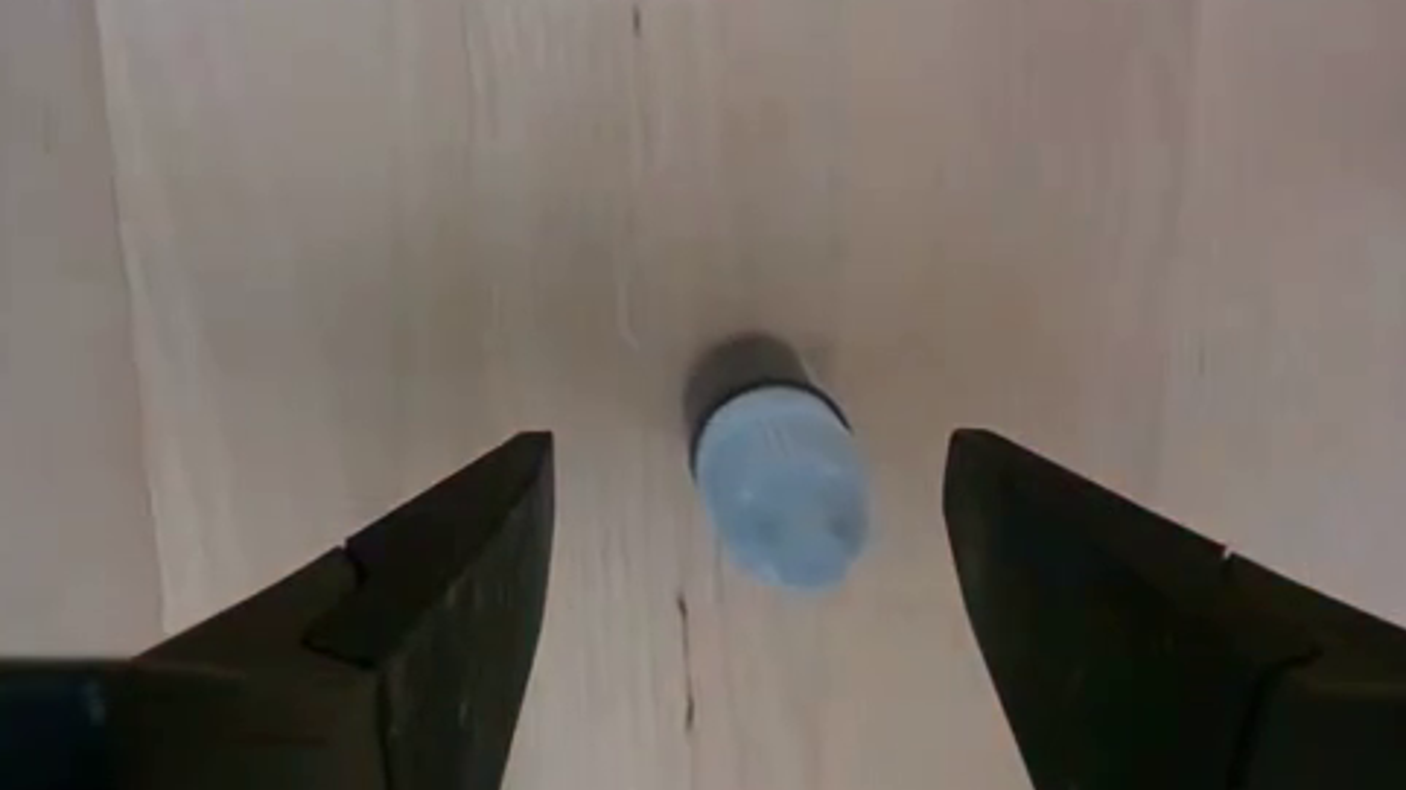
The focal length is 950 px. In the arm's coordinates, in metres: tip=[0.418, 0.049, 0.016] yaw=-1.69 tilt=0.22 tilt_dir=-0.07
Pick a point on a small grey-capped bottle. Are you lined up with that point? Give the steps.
Small grey-capped bottle: at (777, 467)
Where the gripper would land: (760, 467)
Offset right in the picture ≈ 0.000 m
Offset up in the picture ≈ 0.005 m
Picture right, in the arm's axes = (cos(yaw), sin(yaw)) = (cos(-1.69), sin(-1.69)) = (-0.119, -0.993)
Picture up, in the arm's axes = (-sin(yaw), cos(yaw)) = (0.993, -0.119)
Move = offset right · picture right + offset up · picture up = 0.000 · (-0.119, -0.993) + 0.005 · (0.993, -0.119) = (0.005, -0.001) m
Target = tip + move = (0.418, 0.049) + (0.005, -0.001) = (0.423, 0.048) m
Distance to move = √(0.005² + (-0.001)²) = 0.005 m
Lined up (within 0.02 m)? 0.005 < 0.02, so yes
